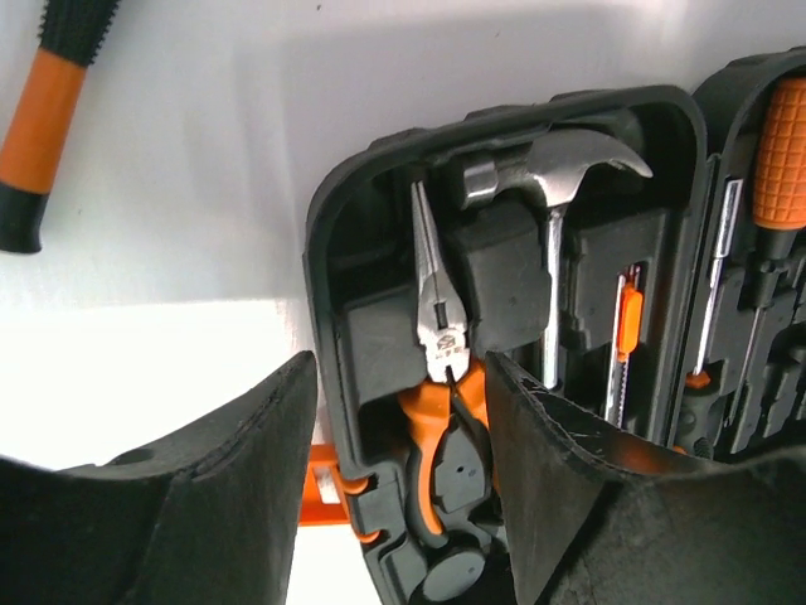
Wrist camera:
How should the gripper move sideways to get away from the pliers at (451, 391): to the left or to the right?
A) right
B) left
=> B
For the pliers at (451, 391) to end up at the case at (652, 226), does it shift right or left?
A) left
B) right
=> B
With a reach of 200 mm from the fingertips, would the gripper be able to touch the hammer at (547, 170) without moving the arm?
A) No
B) Yes
=> B
Which vertical direction in the frame gets the pliers at (451, 391) over to the hammer at (547, 170)?
A) down
B) up
=> B
